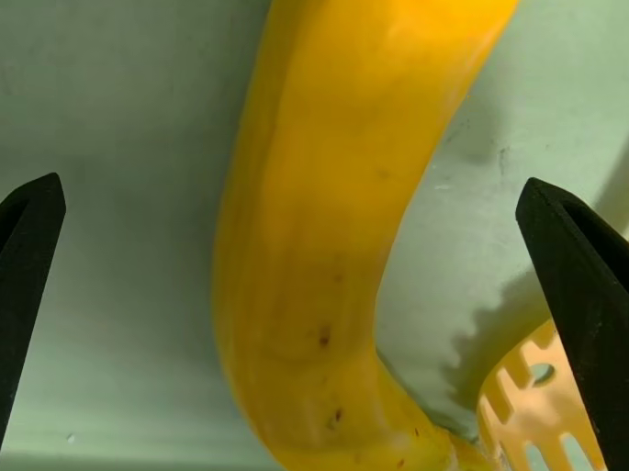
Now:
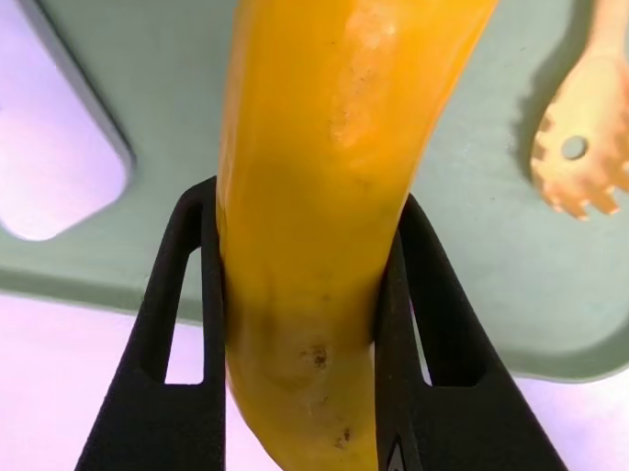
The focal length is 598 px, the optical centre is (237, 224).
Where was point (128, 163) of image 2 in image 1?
out of view
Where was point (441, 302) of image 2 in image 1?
on the gripper
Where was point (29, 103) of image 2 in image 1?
out of view
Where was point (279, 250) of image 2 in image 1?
moved
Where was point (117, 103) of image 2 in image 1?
out of view
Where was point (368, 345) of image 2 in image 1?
on the gripper
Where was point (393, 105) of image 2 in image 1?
moved
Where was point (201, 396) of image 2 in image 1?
on the gripper
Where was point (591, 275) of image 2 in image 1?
out of view
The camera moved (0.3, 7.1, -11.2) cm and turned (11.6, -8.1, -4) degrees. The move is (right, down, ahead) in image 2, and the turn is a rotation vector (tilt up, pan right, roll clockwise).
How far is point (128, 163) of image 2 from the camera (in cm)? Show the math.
Match in image 1: out of view, so can't triangulate
Depth by eye ≈ 24.0 cm
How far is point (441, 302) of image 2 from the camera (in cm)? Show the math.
Match in image 1: it moves with the camera, so can't triangulate
Depth by eye ≈ 9.9 cm
